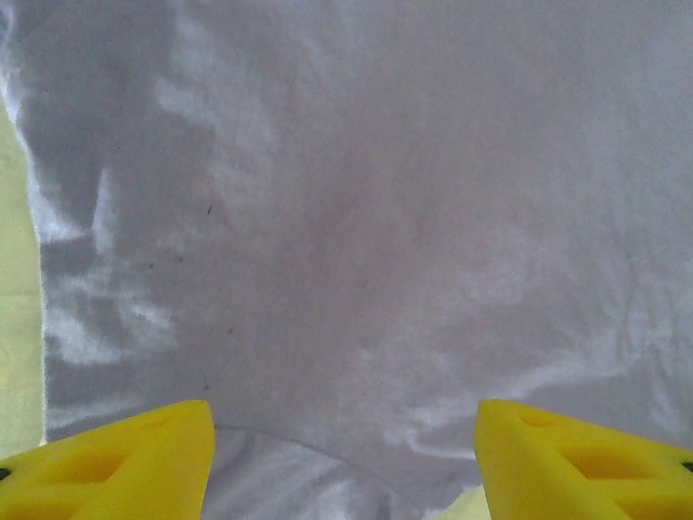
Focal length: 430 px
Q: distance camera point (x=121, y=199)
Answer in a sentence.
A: The camera is 17.2 cm from point (x=121, y=199).
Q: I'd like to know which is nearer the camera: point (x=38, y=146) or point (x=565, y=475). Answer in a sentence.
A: Point (x=565, y=475) is in front.
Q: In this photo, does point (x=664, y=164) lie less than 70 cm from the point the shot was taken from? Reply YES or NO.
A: YES
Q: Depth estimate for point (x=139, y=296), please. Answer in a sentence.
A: The depth is 17.8 cm.
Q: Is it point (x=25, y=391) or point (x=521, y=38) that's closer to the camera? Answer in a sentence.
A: Point (x=25, y=391) is closest.
